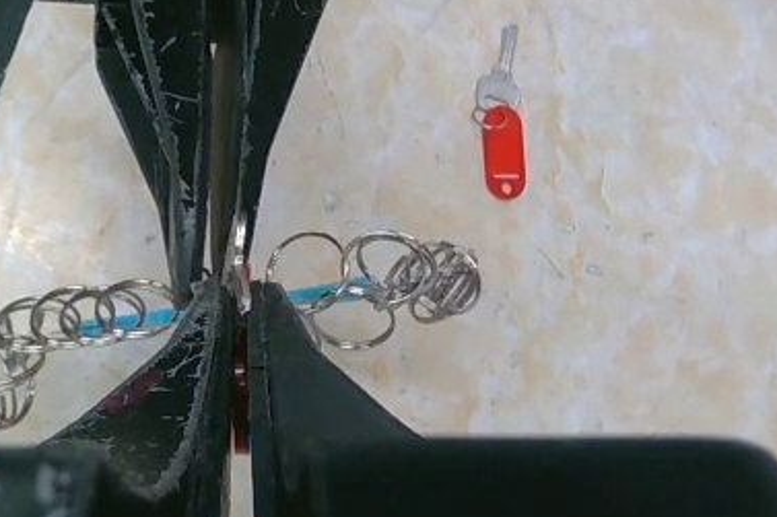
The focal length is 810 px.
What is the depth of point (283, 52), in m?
0.177
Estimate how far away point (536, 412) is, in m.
0.398
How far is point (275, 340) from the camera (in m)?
0.111
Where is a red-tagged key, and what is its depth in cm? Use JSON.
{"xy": [501, 124], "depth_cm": 41.6}
